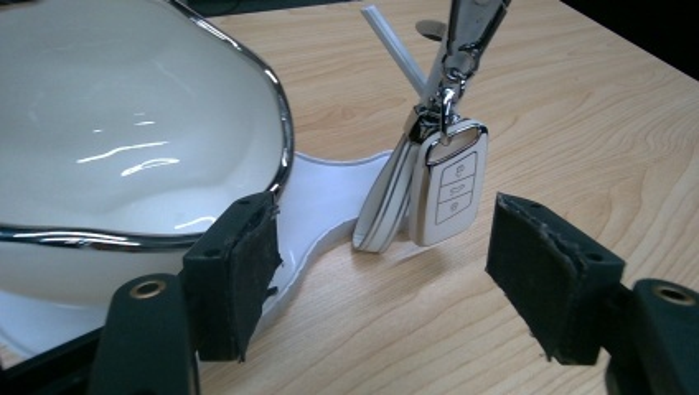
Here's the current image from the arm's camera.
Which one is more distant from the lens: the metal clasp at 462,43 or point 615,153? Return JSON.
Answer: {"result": "point 615,153"}
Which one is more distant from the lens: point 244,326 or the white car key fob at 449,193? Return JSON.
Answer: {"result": "white car key fob at 449,193"}
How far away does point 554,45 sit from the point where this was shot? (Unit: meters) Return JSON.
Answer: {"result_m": 0.422}
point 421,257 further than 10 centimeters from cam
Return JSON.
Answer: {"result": true}
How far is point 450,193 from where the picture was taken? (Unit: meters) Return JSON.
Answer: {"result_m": 0.181}
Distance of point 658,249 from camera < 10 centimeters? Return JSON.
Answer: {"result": false}
